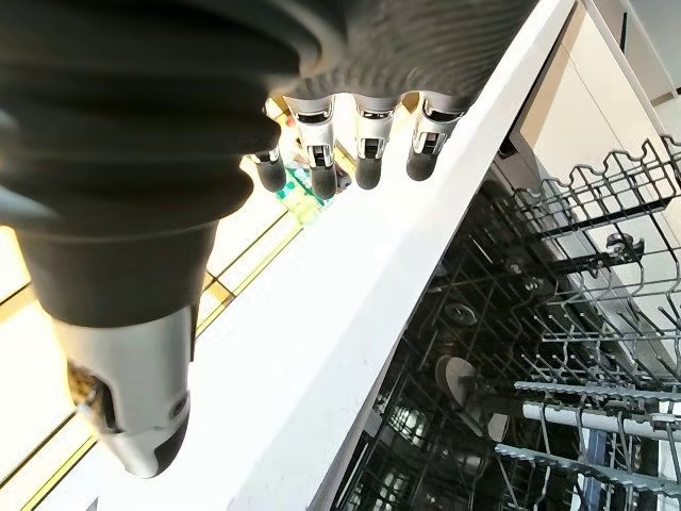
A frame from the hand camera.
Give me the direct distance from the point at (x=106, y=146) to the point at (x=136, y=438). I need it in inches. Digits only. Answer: 2
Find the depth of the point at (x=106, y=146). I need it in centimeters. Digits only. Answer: 5
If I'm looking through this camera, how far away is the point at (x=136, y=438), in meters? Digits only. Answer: 0.07
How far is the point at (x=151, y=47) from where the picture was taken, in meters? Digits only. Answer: 0.04
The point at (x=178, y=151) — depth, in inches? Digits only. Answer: 2
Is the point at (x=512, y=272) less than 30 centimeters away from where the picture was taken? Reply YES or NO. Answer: NO.
